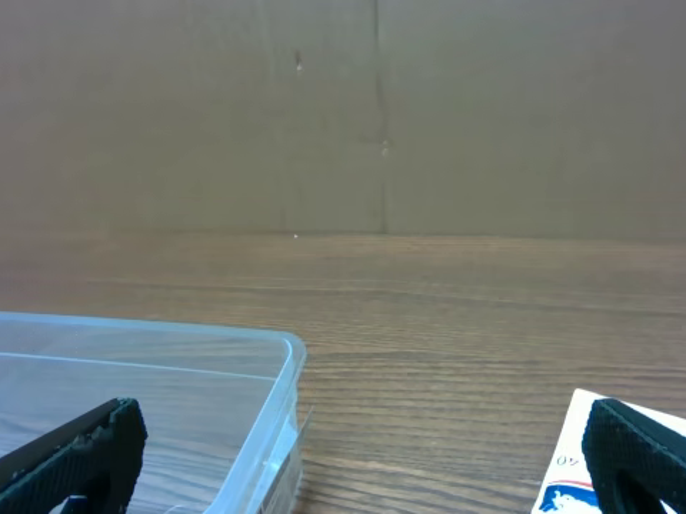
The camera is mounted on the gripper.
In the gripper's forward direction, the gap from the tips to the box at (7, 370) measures 0.20 m.
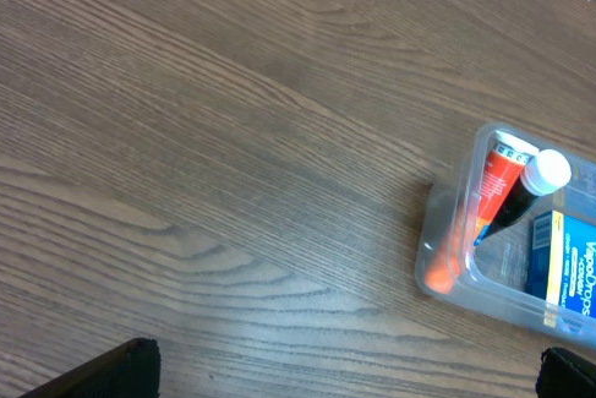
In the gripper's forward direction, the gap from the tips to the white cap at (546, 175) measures 0.20 m.
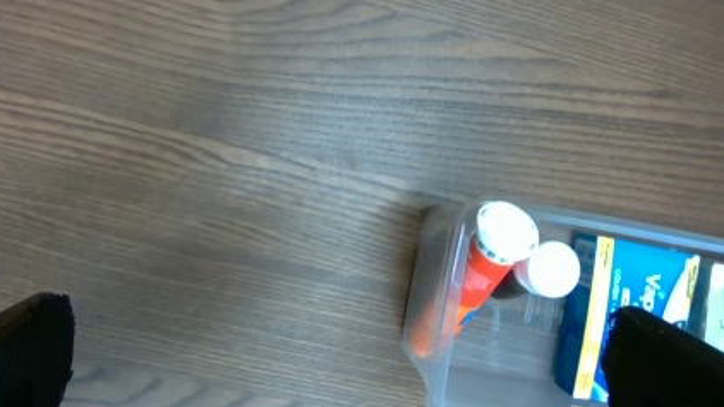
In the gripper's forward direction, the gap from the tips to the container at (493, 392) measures 0.20 m.
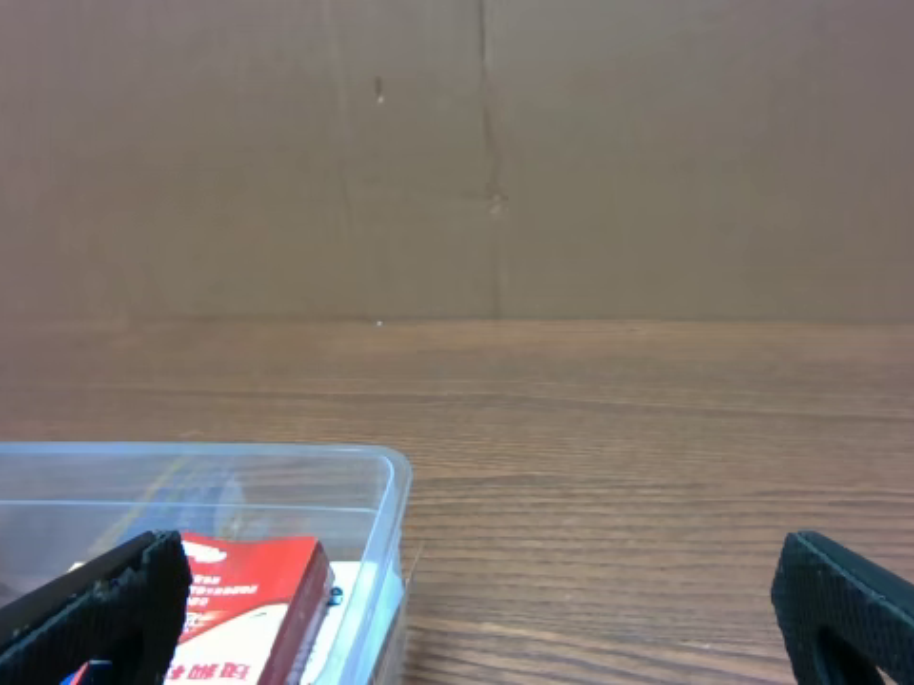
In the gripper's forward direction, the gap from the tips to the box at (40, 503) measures 0.18 m.
